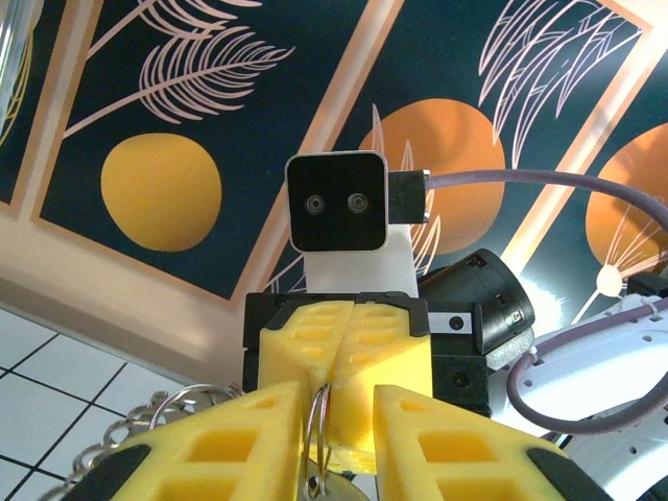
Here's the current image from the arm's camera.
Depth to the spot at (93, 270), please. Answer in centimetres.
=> 63.7
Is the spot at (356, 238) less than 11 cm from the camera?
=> No
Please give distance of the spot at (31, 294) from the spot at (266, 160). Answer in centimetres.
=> 43.3
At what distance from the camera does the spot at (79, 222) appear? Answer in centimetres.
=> 61.7
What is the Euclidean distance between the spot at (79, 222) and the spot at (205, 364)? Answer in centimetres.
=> 29.5
